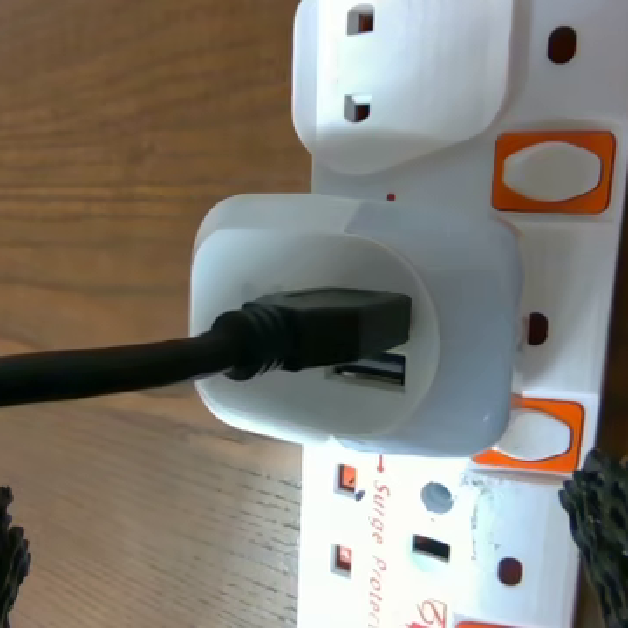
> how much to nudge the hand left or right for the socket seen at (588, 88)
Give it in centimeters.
5.9 right
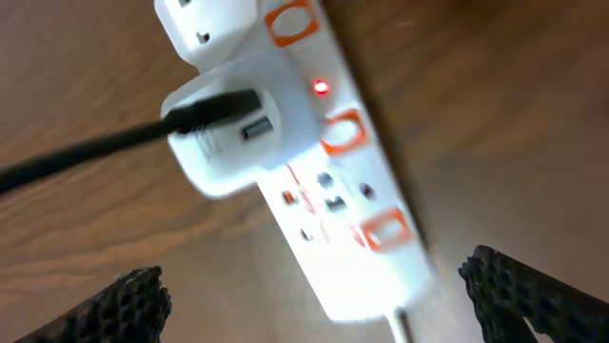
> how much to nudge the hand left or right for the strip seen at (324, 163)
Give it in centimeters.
1.0 right
